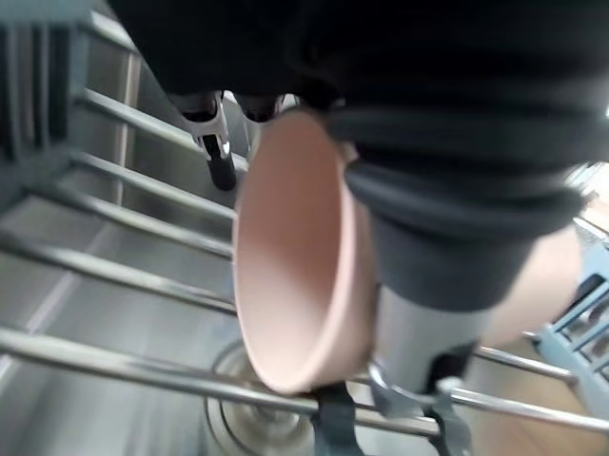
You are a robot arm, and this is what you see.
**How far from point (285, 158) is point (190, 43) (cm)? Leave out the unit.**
7

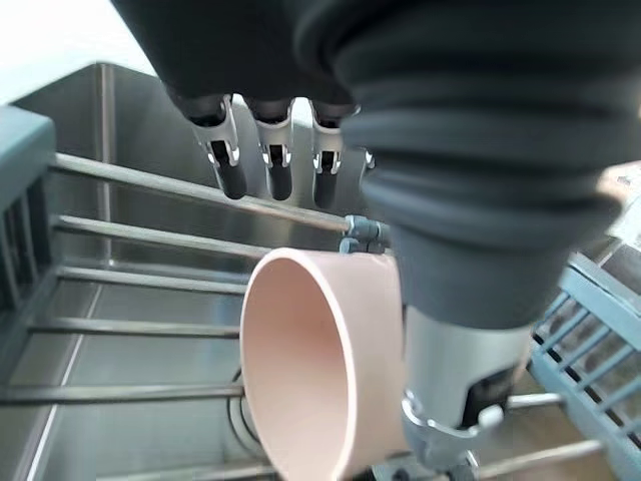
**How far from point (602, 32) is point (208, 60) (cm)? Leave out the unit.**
8

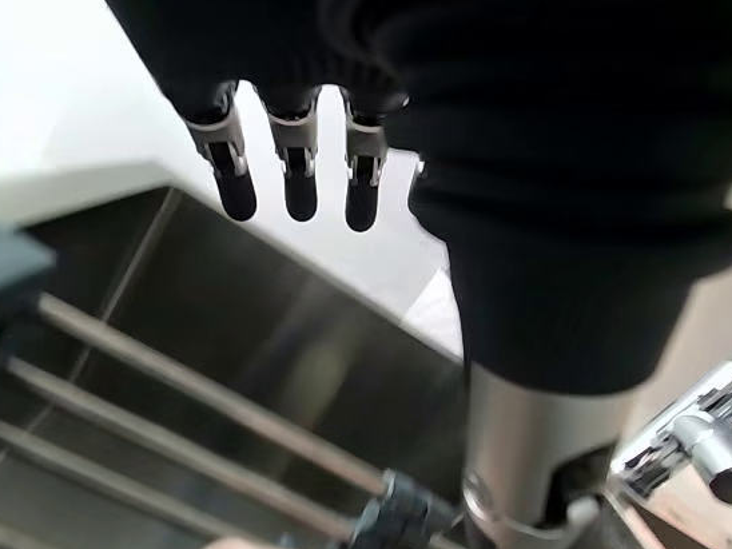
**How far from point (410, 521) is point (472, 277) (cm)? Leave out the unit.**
16

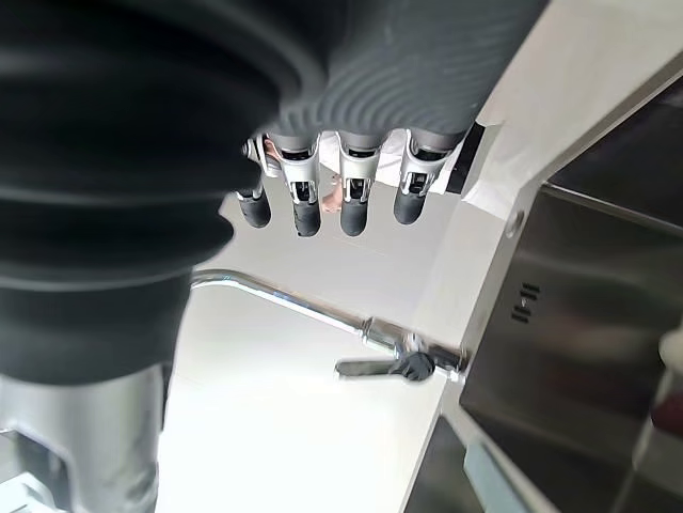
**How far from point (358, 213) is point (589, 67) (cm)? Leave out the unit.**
46

